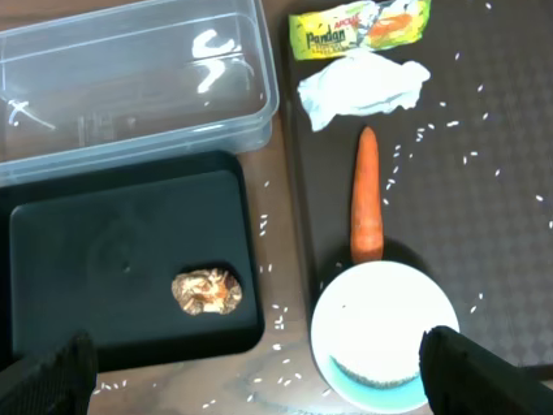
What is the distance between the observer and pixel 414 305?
14.81 inches

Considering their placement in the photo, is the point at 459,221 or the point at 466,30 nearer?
the point at 459,221

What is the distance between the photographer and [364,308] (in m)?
0.39

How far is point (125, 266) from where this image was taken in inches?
16.54

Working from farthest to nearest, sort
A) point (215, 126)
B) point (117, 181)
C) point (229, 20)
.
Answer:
point (117, 181) > point (229, 20) > point (215, 126)

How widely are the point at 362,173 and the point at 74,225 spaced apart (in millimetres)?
297

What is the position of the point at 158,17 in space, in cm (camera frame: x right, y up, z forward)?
(-11.0, 17.6, 38.3)

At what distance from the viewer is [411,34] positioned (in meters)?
0.43

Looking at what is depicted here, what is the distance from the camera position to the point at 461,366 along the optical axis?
8.1 centimetres

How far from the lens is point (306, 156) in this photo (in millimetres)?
431

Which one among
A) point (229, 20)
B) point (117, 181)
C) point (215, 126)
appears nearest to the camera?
point (215, 126)

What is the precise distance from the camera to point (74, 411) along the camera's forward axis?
85 millimetres

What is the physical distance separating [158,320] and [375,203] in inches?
9.32

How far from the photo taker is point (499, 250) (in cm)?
40.3

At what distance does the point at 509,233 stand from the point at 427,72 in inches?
6.90

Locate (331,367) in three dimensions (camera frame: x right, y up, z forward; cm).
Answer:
(4.7, -14.0, 37.3)

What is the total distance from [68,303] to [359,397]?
11.52 inches

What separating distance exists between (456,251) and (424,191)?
63mm

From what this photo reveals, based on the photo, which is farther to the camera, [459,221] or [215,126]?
[459,221]

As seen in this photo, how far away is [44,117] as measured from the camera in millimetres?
457

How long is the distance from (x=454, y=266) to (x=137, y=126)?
0.35 meters

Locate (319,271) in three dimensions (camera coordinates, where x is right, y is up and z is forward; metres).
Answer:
(0.041, -0.061, 0.409)
